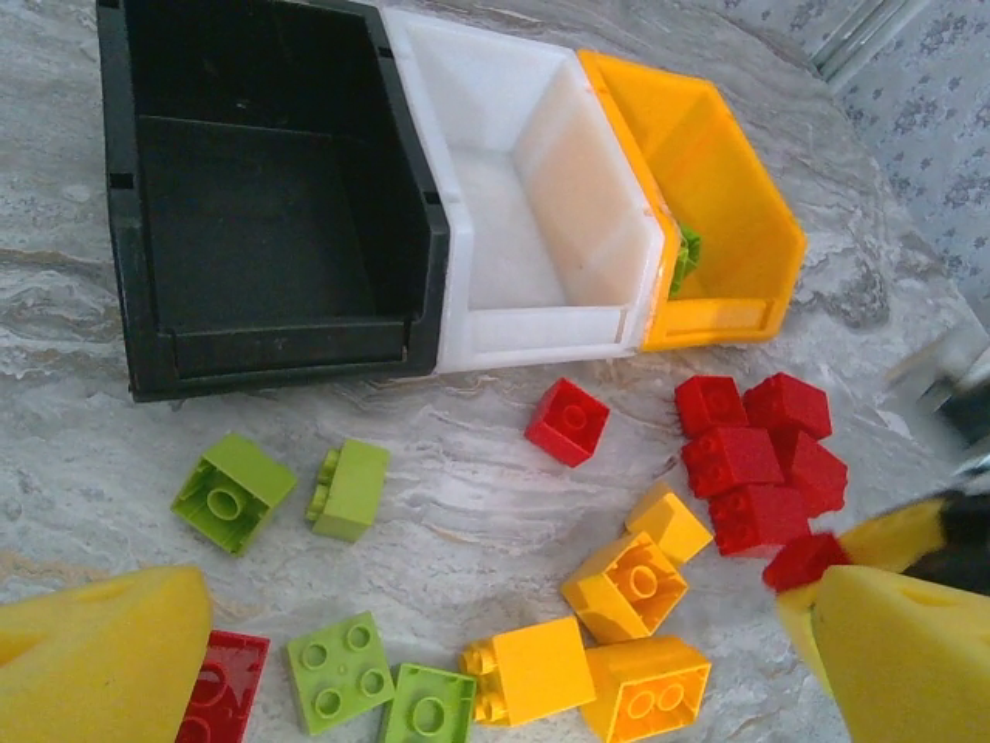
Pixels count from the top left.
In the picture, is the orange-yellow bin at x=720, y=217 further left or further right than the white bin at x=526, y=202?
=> right
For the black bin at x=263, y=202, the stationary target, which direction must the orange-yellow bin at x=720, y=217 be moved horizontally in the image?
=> left
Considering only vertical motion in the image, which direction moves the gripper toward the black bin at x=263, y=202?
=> up
